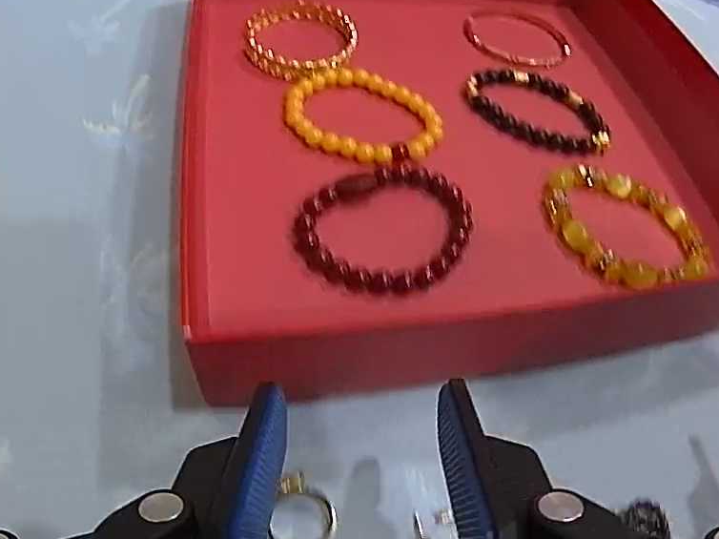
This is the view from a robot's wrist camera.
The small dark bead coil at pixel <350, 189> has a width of 7 cm.
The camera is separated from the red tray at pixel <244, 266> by 20 cm.
